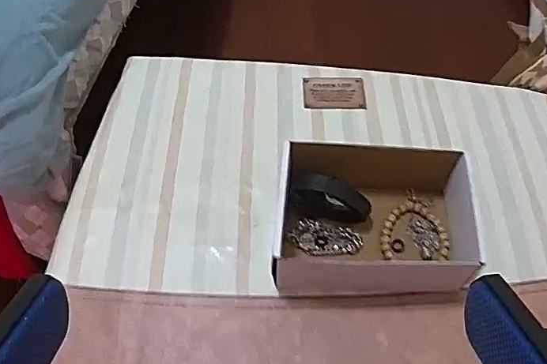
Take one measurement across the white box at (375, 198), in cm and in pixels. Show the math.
Real span ≈ 14.0 cm
Endpoints: (375, 146), (377, 294)
Span in pixels = sqrt((377 - 375)^2 + (294 - 146)^2) = 148 px
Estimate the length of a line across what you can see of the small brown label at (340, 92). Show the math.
Real span ≈ 7.6 cm
Endpoints: (303, 93), (365, 92)
Span in pixels = sqrt((365 - 303)^2 + (93 - 92)^2) = 62 px
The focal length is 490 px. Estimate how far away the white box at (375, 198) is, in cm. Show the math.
Distance from the camera = focal length * real span / span in pixels = 490 * 14.0 / 148 = 46.4 cm
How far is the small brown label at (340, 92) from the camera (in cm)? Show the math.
Distance from the camera = focal length * real span / span in pixels = 490 * 7.6 / 62 = 60.1 cm
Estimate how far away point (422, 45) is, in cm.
131.9
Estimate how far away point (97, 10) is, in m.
0.657
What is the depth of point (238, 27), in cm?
136.1
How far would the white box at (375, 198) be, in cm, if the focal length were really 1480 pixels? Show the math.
Distance from the camera = focal length * real span / span in pixels = 1480 * 14.0 / 148 = 140.0 cm
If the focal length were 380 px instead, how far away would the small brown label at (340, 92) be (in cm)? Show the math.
Distance from the camera = focal length * real span / span in pixels = 380 * 7.6 / 62 = 46.6 cm
